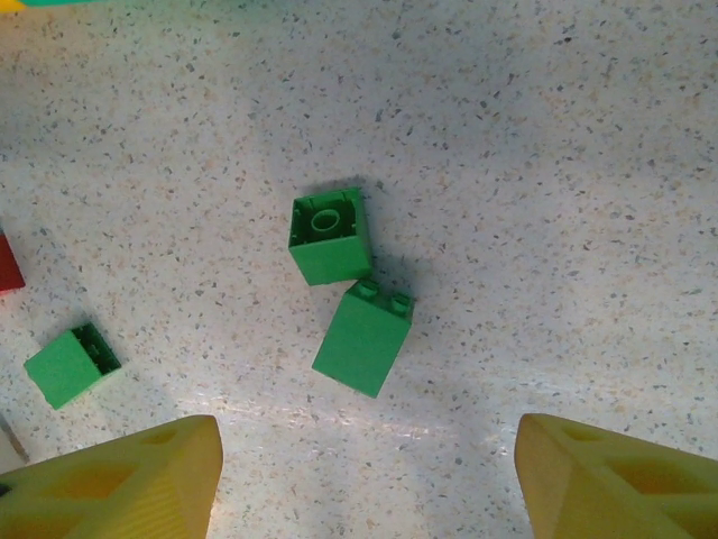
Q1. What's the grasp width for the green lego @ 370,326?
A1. To grasp the green lego @ 370,326, the gripper must open about 3.1 centimeters.

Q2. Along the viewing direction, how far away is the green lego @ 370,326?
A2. The green lego @ 370,326 appears at a camera distance of 18.8 centimeters.

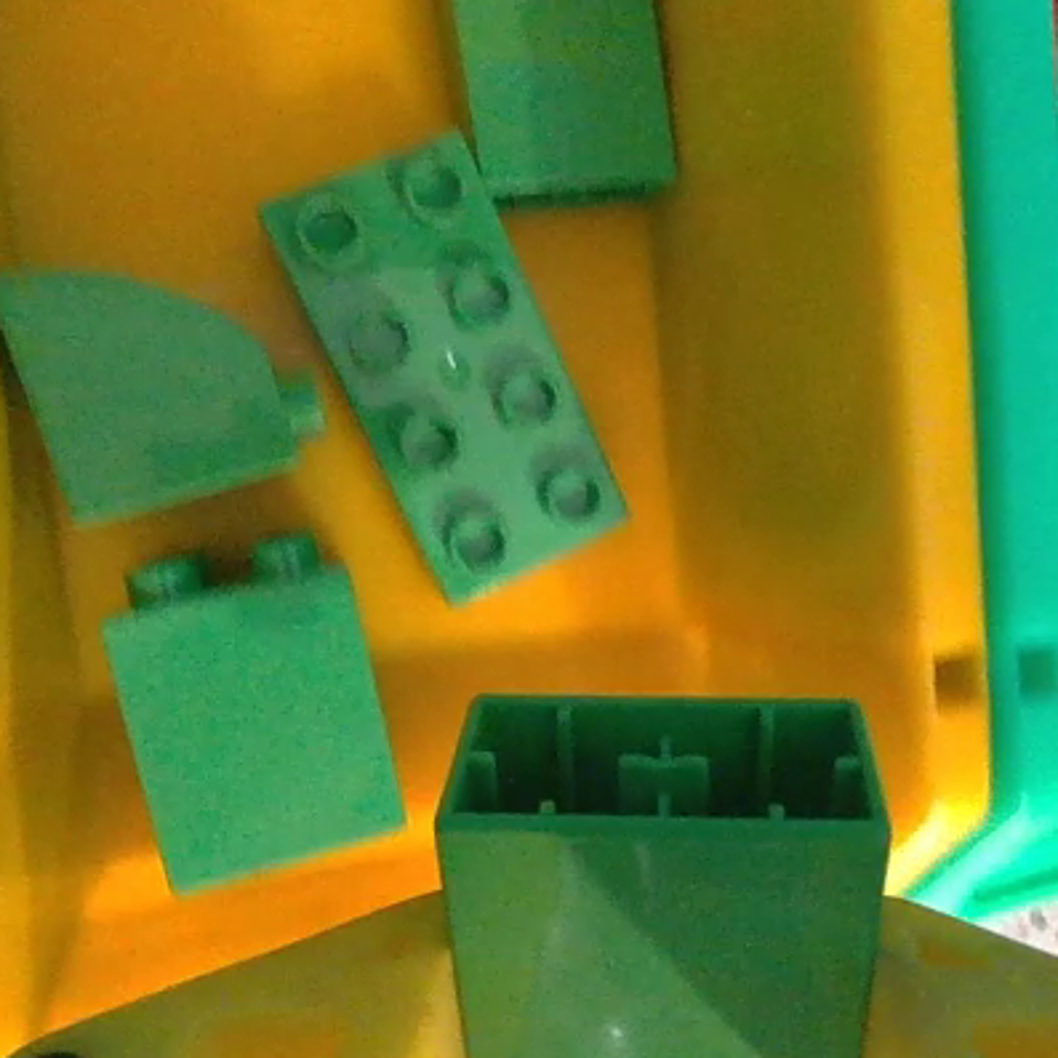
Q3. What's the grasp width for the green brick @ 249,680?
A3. To grasp the green brick @ 249,680, the gripper must open about 3.1 centimeters.

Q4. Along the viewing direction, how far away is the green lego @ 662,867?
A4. The green lego @ 662,867 appears at a camera distance of 7.3 centimeters.

